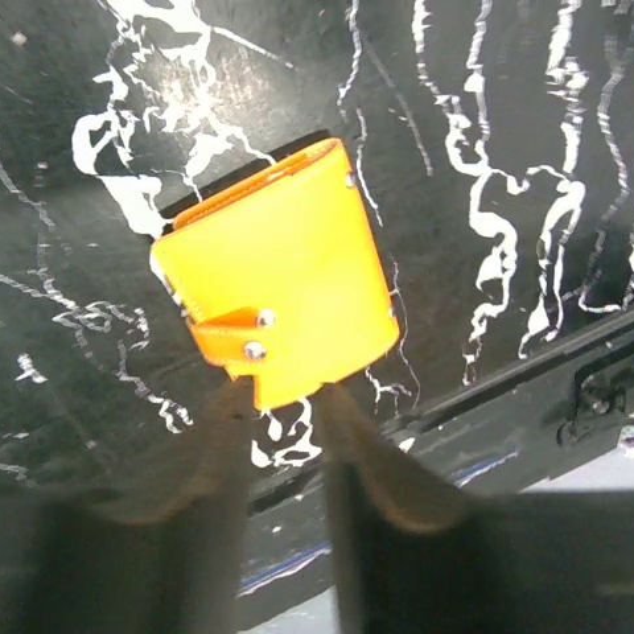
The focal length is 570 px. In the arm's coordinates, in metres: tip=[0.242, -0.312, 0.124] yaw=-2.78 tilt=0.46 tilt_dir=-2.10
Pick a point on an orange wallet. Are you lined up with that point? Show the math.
Orange wallet: pixel (267, 256)
Spot straight below the gripper: (206, 252)
Gap right in the image: about 0.024 m
Gap up in the image: about -0.006 m
Image right, in the arm's axes = (cos(yaw), sin(yaw)) = (cos(-2.78), sin(-2.78)) = (-0.935, -0.354)
Image up, in the arm's axes = (-sin(yaw), cos(yaw)) = (0.354, -0.935)
Move = gap right * image right + gap up * image up = 0.024 * (-0.935, -0.354) + (-0.006) * (0.354, -0.935) = (-0.025, -0.003) m
Goal = tip + move = (0.242, -0.312) + (-0.025, -0.003) = (0.217, -0.315) m
Length of the move = sqrt((-0.025)^2 + (-0.003)^2) = 0.025 m
Lined up (within 0.02 m)? 0.025 >= 0.02, so no
